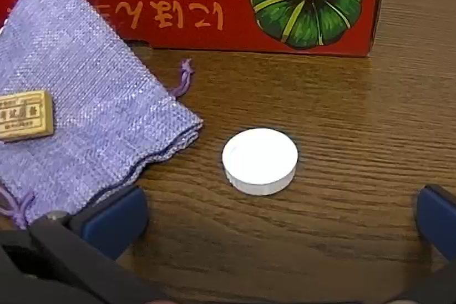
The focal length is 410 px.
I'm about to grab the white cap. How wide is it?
1.2 in

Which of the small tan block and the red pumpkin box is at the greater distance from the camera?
the red pumpkin box

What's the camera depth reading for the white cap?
6.5 in

